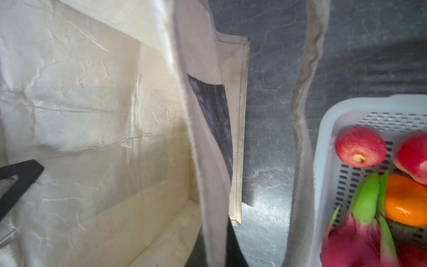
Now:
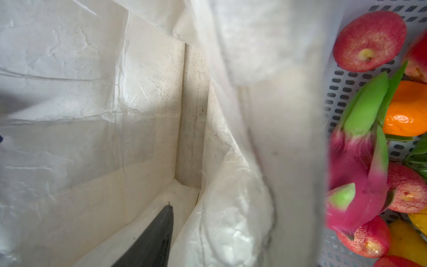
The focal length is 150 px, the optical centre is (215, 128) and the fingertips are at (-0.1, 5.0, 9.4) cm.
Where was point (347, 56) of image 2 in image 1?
[345, 158]
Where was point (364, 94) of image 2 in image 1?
[363, 190]
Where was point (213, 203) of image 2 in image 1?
out of view
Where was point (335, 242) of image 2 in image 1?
out of view
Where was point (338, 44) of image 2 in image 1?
[337, 148]
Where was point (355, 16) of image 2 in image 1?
[344, 130]
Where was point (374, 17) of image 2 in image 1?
[357, 136]
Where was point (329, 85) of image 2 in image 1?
[338, 174]
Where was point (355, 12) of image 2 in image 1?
[344, 127]
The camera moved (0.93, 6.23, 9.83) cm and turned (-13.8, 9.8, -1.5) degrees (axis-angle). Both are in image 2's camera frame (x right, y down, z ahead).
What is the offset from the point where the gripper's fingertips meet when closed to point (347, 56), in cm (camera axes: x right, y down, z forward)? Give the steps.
In image 1: (345, 158)
Lens distortion: small, but non-square pixels can throw off triangulation
Estimated depth: about 16.6 cm
Right of the camera: about 14.6 cm
Down from the camera: about -7.4 cm
From the fingertips = (right, down, depth) - fingertips = (14.6, -7.4, 16.6) - (-0.1, 5.0, 9.4) = (14.7, -12.4, 7.2) cm
Between the fingers? no
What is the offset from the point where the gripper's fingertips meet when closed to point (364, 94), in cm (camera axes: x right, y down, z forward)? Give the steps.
In image 1: (363, 190)
Lens distortion: small, but non-square pixels can throw off triangulation
Estimated depth: about 15.8 cm
Right of the camera: about 15.8 cm
Down from the camera: about -3.4 cm
From the fingertips = (right, down, depth) - fingertips = (15.8, -3.4, 15.8) - (-0.1, 5.0, 9.4) = (15.9, -8.4, 6.4) cm
Between the fingers? no
